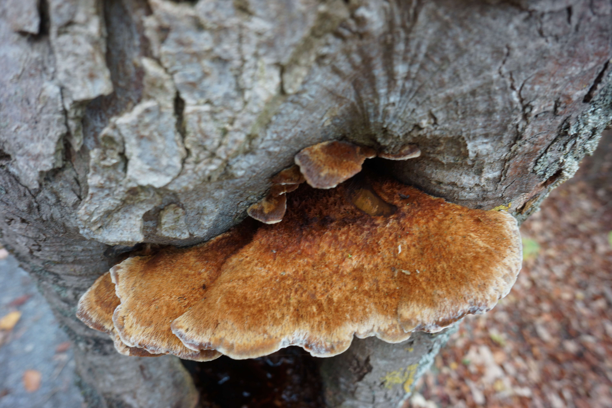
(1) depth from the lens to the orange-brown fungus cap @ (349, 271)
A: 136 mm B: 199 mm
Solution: B
